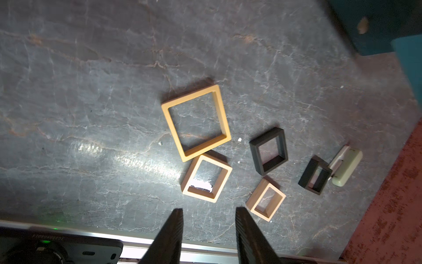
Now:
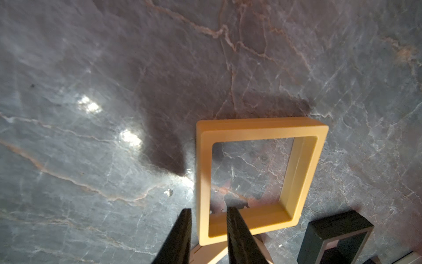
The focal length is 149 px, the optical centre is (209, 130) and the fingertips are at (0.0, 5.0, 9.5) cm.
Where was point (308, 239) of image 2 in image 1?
[252, 151]
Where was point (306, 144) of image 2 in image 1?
[215, 96]
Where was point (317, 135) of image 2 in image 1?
[214, 90]
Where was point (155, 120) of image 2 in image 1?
[142, 109]
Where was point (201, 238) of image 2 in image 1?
[182, 158]
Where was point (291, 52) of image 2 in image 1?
[190, 59]
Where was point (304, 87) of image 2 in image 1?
[205, 71]
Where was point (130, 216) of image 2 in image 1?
[146, 162]
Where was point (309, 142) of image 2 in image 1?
[215, 95]
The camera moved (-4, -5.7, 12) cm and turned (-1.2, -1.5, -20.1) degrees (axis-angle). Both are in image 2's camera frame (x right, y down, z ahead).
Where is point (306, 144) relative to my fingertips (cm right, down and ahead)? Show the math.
Same point in image 1: (215, 96)
Lens distortion: small
Without the rotation = (215, 96) rotated by (1.2, 1.5, 20.1) degrees = (231, 98)
Disparity in x = 231 − 306 = -75 px
Pixels from centre = 231 − 209 = 22 px
Depth = (focal length × move right − pixels from centre × move ahead) ÷ disparity = (149 × (-4) − 22 × 12) ÷ (-75) = (-596 − 264) ÷ (-75) = -860 ÷ (-75) = 11.5 cm
Right of the camera = (x − centre x) × depth ÷ focal length = (306 − 209) × 11.5 ÷ 149 = 7.5 cm
Down from the camera = (y − centre y) × depth ÷ focal length = (144 − 130) × 11.5 ÷ 149 = 1.1 cm
From the fingertips = (right, down, depth) − fingertips = (7.5, 1.1, 11.5) − (0.0, 5.0, 9.5) = (7.5, -3.9, 2.0) cm
If I closed now, would that point be between the fingertips? no
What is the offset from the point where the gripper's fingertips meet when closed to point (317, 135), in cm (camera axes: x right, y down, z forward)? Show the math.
Same point in image 1: (214, 90)
Lens distortion: small
Without the rotation = (214, 90) rotated by (1.2, 1.5, 20.1) degrees = (232, 91)
Disparity in x = 232 − 317 = -85 px
Pixels from centre = 232 − 209 = 23 px
Depth = (focal length × move right − pixels from centre × move ahead) ÷ disparity = (149 × (-4) − 23 × 12) ÷ (-85) = (-596 − 276) ÷ (-85) = -872 ÷ (-85) = 10.3 cm
Right of the camera = (x − centre x) × depth ÷ focal length = (317 − 209) × 10.3 ÷ 149 = 7.5 cm
Down from the camera = (y − centre y) × depth ÷ focal length = (135 − 130) × 10.3 ÷ 149 = 0.3 cm
From the fingertips = (right, down, depth) − fingertips = (7.5, 0.3, 10.3) − (0.0, 5.0, 9.5) = (7.5, -4.7, 0.8) cm
If I closed now, would that point be between the fingertips? no
